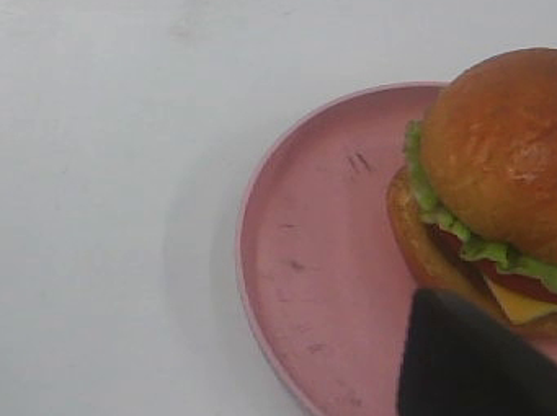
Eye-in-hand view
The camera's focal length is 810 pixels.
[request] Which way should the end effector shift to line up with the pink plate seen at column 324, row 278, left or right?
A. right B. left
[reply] A
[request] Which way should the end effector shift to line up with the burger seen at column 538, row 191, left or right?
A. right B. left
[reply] A
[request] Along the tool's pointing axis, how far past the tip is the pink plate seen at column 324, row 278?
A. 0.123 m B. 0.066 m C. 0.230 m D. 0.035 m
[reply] C
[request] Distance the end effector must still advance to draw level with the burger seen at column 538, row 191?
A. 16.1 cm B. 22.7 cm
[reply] A
